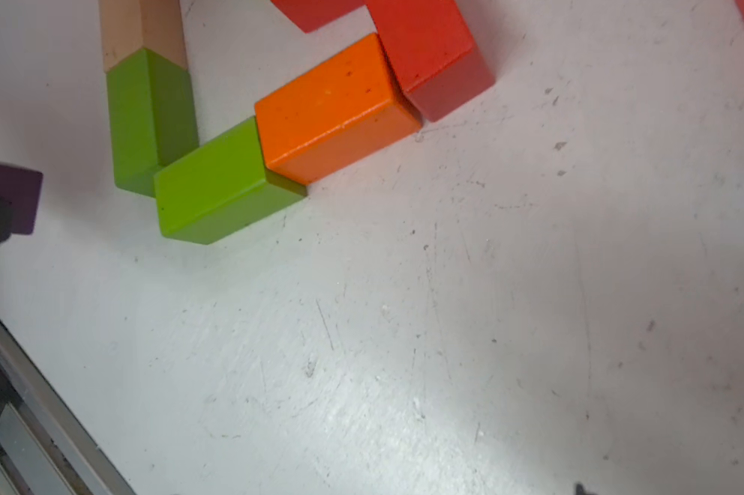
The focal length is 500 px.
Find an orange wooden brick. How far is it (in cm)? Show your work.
Pixel: (340, 111)
Edge pixels: (263, 147), (394, 82)
Size in pixels = √((394 − 263)² + (147 − 82)²) = 146 px
Real size ≈ 6.1 cm
Depth = focal length × real size / size in pixels = 500 × 6.1 / 146 = 20.9 cm
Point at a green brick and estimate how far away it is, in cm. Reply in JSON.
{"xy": [215, 189], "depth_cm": 21.9}
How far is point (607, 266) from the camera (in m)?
0.171
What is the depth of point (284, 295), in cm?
22.6
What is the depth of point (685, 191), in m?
0.165
